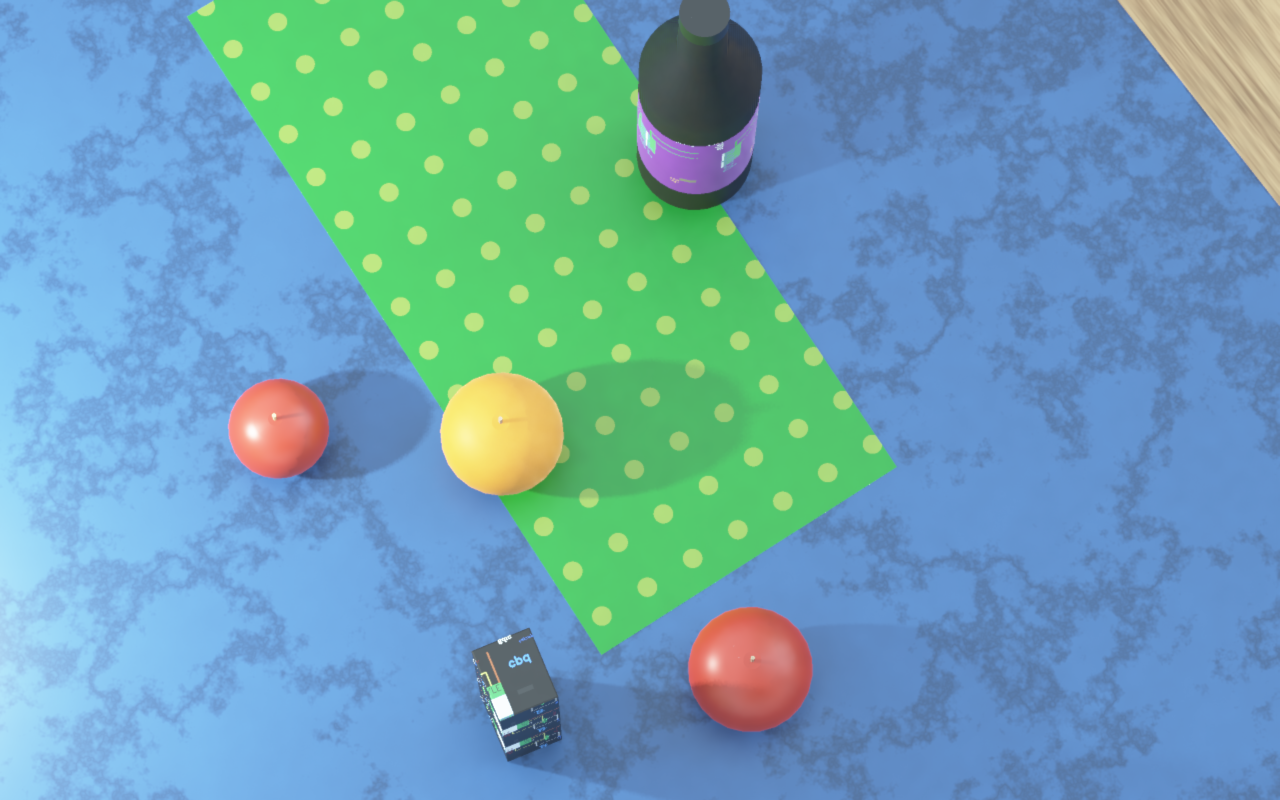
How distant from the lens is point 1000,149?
8.933ft

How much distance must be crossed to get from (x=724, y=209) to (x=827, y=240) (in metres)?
0.07

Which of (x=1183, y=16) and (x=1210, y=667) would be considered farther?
(x=1183, y=16)

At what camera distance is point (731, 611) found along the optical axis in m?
2.60

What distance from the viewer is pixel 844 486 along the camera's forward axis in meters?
2.67

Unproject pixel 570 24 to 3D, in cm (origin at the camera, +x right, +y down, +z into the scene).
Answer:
(-4.6, -24.8, 273.9)

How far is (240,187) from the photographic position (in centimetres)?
271.3

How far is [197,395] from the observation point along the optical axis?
268.3 centimetres

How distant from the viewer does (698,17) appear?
242.6 cm

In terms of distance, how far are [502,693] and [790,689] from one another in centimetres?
21.6

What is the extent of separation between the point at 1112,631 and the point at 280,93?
2.122ft

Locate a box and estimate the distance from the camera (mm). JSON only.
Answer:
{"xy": [518, 694], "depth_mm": 2456}

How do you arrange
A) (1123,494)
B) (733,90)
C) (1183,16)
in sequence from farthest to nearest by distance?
(1183,16) → (1123,494) → (733,90)

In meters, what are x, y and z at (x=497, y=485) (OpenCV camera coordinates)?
(-0.090, 0.054, 2.619)

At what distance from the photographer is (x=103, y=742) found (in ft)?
8.64

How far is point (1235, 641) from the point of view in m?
2.65

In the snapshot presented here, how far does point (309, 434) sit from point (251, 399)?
0.142 feet
